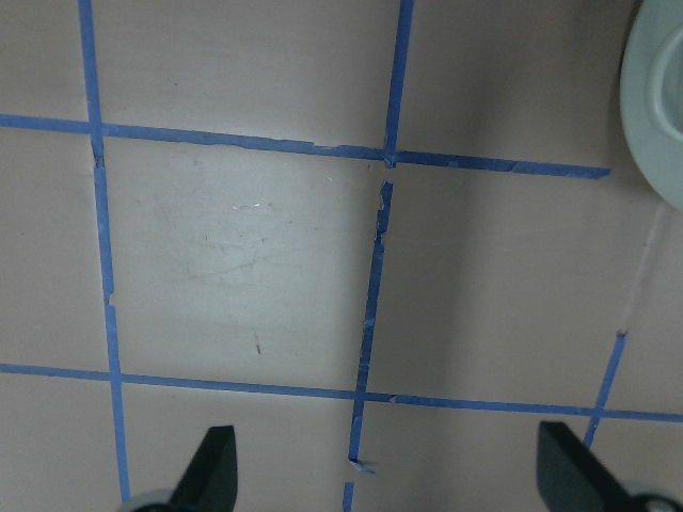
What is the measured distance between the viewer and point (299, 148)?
1.322ft

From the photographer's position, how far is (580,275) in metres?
0.443

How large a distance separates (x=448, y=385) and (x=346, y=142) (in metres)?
0.255

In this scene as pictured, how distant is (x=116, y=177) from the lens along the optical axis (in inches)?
16.21

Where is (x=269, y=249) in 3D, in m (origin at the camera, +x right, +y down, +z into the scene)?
(-0.066, -0.008, 0.434)

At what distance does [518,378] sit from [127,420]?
39.2cm

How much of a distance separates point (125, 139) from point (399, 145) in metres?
0.222

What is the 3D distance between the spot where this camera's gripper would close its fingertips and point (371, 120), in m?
0.288

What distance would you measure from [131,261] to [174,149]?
110 mm

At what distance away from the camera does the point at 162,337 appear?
0.466 m

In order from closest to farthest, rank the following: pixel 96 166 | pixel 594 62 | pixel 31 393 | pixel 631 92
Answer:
pixel 631 92 < pixel 594 62 < pixel 96 166 < pixel 31 393

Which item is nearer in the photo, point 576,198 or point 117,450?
point 576,198

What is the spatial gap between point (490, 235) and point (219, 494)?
351 mm

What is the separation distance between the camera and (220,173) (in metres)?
0.410

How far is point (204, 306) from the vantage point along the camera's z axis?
17.88 inches

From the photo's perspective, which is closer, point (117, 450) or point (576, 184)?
point (576, 184)

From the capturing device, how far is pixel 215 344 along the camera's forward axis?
0.468m

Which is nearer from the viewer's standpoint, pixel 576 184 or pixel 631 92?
pixel 631 92

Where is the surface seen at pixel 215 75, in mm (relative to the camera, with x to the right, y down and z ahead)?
(-100, -142, 383)

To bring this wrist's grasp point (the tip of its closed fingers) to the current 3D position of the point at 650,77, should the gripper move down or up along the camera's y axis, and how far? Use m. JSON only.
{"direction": "up", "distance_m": 0.159}

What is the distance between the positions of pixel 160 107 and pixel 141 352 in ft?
0.754

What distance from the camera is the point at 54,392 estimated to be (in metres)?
0.489

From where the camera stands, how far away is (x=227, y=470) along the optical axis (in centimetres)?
13.6

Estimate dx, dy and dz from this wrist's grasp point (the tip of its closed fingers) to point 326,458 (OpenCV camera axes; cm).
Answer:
(-3.2, 15.2, 35.7)

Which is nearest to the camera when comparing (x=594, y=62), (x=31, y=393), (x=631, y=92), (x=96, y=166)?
(x=631, y=92)

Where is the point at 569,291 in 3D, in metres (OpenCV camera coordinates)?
(0.204, 0.031, 0.449)

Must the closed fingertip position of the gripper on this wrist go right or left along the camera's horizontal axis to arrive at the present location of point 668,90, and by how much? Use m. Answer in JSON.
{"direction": "right", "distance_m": 0.177}
